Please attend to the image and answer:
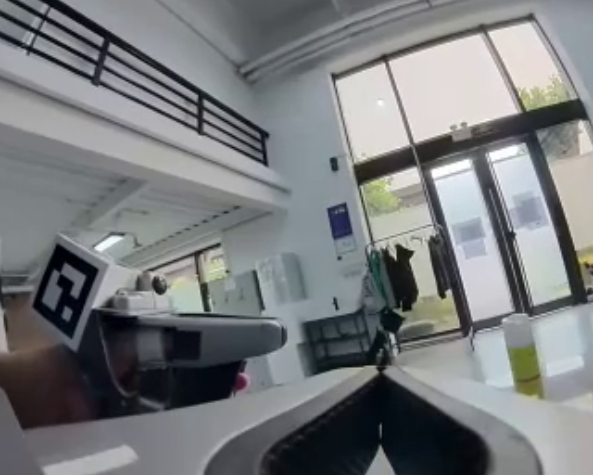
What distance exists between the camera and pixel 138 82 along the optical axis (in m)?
2.504

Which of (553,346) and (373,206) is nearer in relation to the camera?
(553,346)

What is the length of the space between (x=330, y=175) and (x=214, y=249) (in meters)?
2.570

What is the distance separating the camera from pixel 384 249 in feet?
10.653

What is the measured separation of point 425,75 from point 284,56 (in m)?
2.183

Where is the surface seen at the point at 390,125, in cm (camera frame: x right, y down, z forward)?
(127.1, -162.2, 367.5)

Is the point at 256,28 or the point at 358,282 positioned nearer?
the point at 358,282

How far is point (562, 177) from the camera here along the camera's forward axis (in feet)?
8.166

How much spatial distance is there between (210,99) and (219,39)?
120.2 cm

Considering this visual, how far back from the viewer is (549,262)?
2533 mm

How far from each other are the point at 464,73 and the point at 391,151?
1656 mm

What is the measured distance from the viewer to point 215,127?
3.422 meters

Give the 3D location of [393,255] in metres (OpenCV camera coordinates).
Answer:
(1.158, 0.219, 3.236)

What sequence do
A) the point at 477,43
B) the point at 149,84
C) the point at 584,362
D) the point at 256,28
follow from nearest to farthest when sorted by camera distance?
1. the point at 584,362
2. the point at 149,84
3. the point at 477,43
4. the point at 256,28

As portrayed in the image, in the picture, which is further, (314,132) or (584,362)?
(314,132)

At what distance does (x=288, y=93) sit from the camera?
4305 millimetres

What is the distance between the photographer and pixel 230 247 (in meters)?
4.610

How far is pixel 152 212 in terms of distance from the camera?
397.1cm

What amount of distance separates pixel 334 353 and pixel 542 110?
4355mm

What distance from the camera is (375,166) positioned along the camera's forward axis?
3.700 m

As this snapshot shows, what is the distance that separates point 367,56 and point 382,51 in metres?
0.248

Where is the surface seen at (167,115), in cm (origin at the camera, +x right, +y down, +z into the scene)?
(-137.9, -121.8, 282.2)

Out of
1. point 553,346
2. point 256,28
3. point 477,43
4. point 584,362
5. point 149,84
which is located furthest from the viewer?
point 256,28
